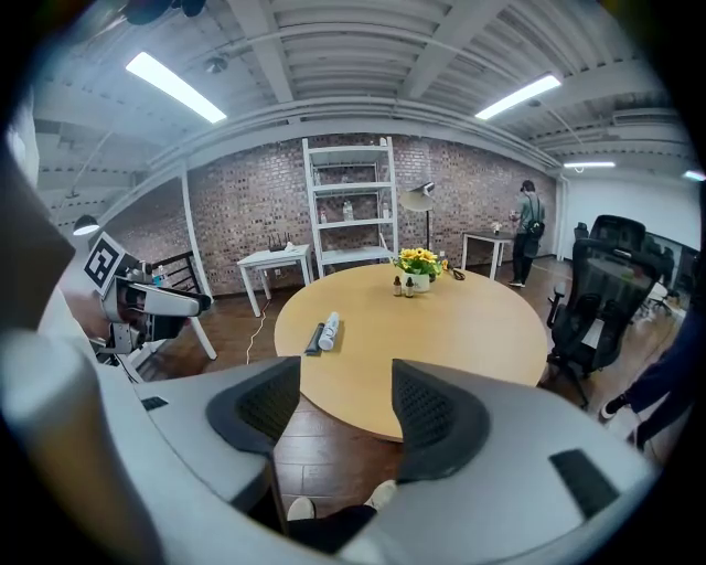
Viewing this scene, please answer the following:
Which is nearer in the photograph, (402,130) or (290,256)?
(290,256)

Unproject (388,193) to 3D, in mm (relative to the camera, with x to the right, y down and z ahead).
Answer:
(613, -1286, 2396)

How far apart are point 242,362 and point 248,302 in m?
1.38

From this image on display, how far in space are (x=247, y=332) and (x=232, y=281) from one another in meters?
1.38

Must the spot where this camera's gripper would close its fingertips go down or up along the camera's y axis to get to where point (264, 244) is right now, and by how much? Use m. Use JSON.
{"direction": "up", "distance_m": 0.562}

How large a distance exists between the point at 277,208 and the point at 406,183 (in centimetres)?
204.8

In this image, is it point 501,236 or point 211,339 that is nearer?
point 211,339

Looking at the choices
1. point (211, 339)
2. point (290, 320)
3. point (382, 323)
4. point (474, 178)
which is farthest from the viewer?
point (474, 178)

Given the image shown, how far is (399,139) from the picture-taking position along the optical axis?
2.13 m

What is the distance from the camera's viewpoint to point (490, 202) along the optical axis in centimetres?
251.5

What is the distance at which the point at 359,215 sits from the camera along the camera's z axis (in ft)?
8.11

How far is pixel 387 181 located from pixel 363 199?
47.9cm

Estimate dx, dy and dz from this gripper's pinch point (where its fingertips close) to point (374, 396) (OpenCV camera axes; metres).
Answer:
(0.056, 0.183, 0.176)

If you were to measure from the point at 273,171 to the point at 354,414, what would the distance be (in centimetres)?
287.4

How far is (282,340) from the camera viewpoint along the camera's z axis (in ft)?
1.54

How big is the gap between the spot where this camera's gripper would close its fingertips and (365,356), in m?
0.32

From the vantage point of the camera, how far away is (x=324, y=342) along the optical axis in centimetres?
41.0

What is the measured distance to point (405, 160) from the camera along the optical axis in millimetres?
2250

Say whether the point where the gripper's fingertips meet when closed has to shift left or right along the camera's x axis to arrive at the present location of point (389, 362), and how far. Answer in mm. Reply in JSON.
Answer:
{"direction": "right", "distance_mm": 103}

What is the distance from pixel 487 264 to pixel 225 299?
5247 millimetres

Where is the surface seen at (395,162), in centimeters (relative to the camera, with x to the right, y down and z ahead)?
(72.0, -177.5, 225.7)

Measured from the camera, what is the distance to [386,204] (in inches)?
76.95

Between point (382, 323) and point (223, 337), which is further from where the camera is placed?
point (223, 337)

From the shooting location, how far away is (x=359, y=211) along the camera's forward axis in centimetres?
245.1

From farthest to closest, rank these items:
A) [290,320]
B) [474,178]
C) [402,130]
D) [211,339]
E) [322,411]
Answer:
1. [474,178]
2. [402,130]
3. [211,339]
4. [290,320]
5. [322,411]

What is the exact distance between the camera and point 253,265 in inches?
70.09

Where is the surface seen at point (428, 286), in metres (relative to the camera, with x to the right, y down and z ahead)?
(0.341, 0.043, 0.677)
